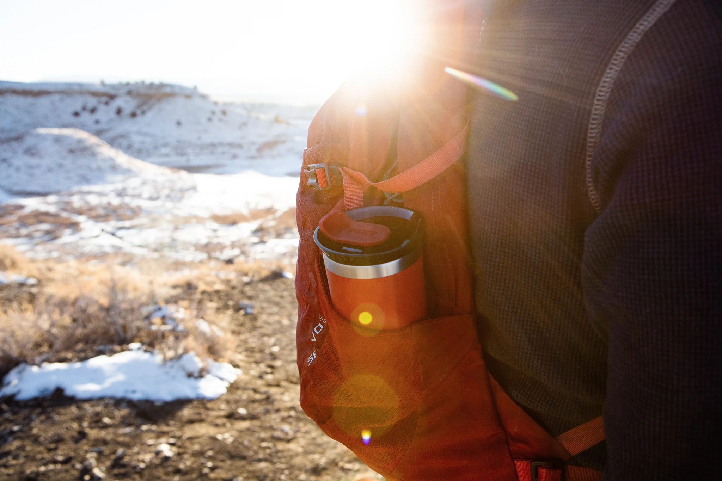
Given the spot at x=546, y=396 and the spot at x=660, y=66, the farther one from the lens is the spot at x=546, y=396.
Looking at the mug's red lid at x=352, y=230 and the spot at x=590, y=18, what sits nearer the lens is the spot at x=590, y=18.
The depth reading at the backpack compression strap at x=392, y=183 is 14.5 in.
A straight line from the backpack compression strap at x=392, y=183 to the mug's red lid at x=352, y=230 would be 2.1 in long.
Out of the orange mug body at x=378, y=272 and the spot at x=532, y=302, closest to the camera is the spot at x=532, y=302.
